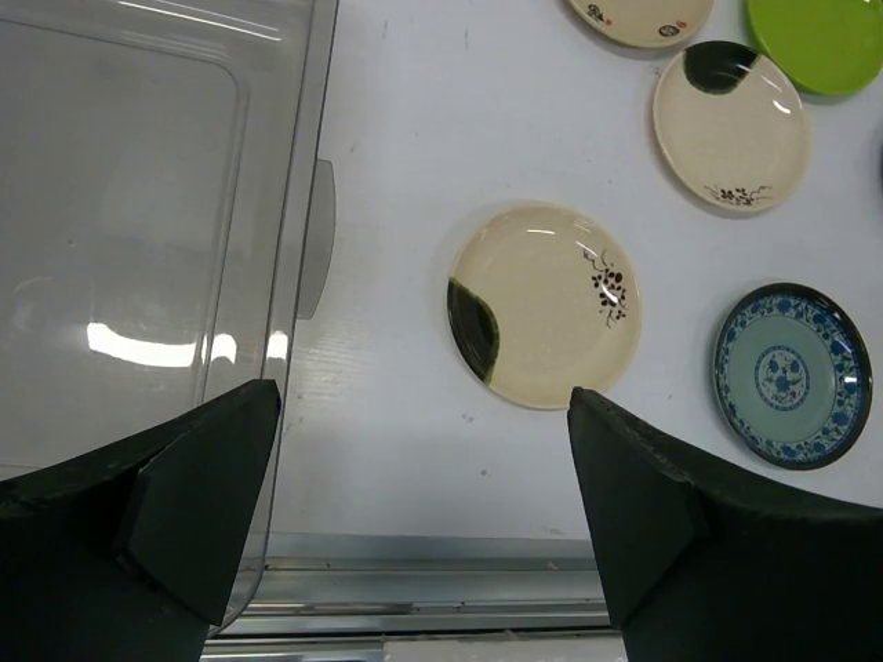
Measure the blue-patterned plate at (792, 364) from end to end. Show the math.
Real span ≈ 15.0 cm
Endpoints: (792, 284), (792, 468)
Span in the image = 468 − 284 = 184 px
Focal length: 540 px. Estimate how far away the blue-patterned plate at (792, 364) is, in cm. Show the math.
Distance = focal length × real span / span in the image = 540 × 15.0 / 184 = 44.0 cm
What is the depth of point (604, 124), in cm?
44.2
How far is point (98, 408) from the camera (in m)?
0.337
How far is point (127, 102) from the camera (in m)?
0.363
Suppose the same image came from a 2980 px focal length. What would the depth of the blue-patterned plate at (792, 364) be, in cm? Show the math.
Distance = focal length × real span / span in the image = 2980 × 15.0 / 184 = 242.9 cm
